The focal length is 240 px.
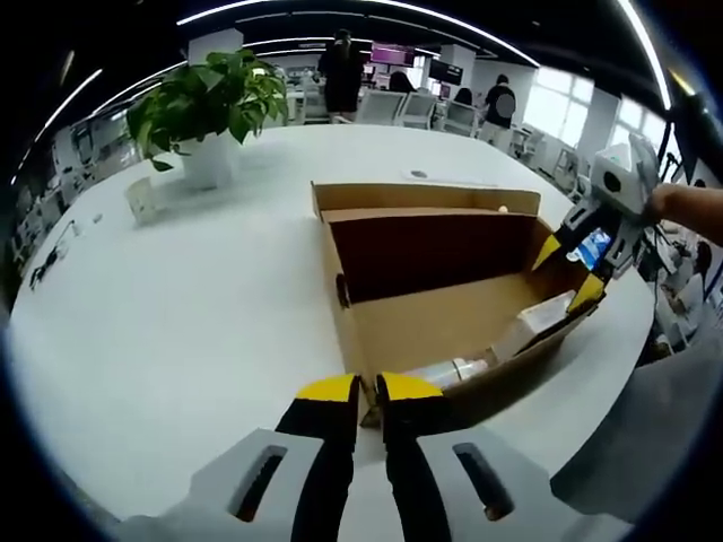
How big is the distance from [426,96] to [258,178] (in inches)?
100.98

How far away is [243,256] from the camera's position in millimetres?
283

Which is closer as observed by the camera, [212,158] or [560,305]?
[560,305]

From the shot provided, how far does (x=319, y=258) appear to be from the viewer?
29.6cm

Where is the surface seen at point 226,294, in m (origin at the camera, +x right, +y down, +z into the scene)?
(-0.166, 0.030, 0.239)

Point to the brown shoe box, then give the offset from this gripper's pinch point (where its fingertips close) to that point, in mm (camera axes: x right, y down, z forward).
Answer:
[442, 321], offset (80, 6, 120)

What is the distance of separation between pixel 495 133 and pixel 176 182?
397.6cm

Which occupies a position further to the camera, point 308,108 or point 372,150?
point 308,108

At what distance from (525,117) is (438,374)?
6.201m

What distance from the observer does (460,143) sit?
879 mm

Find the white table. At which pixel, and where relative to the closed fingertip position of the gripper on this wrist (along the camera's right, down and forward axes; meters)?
(168, 315), offset (-0.236, 0.005, 0.079)

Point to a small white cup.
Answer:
(139, 204)

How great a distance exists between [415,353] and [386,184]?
256 millimetres

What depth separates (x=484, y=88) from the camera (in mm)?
4336

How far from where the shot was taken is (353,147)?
64.1 centimetres

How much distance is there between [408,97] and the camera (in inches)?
79.74

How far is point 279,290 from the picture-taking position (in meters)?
0.252

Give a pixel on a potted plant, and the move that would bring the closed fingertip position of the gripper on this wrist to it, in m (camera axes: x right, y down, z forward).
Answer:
(209, 107), offset (-0.273, -0.326, 0.144)

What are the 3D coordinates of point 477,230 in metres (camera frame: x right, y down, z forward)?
(0.125, -0.044, 0.256)

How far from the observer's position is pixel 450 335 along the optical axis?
0.231m

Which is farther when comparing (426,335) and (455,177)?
(455,177)
